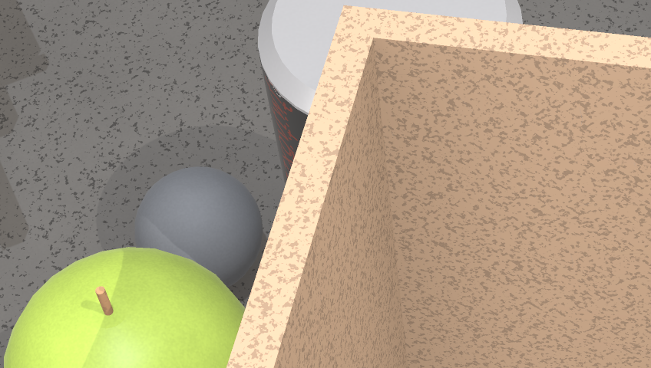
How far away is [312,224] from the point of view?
259 millimetres

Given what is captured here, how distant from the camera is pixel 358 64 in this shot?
0.282m

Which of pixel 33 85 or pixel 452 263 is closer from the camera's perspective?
pixel 452 263

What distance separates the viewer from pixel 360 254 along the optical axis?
0.991ft

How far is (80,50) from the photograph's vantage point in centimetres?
53.0

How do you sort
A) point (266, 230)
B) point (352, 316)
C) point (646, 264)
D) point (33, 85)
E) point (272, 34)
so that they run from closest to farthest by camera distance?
point (352, 316) < point (646, 264) < point (272, 34) < point (266, 230) < point (33, 85)

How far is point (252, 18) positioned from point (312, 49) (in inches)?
7.23

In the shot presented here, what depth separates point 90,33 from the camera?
0.534 meters

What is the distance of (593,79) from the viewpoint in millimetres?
280

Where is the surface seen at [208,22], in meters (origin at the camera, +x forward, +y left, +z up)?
(0.532, 0.043, 0.060)

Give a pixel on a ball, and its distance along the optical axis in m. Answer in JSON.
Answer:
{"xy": [202, 221], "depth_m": 0.429}

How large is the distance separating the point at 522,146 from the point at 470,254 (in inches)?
1.73

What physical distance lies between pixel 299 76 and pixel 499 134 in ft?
0.212

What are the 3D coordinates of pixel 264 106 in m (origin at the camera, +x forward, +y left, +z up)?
(0.504, 0.021, 0.027)

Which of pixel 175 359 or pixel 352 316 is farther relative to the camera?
pixel 175 359

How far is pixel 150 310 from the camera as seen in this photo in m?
0.378

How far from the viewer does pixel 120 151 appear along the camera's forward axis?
0.498 metres
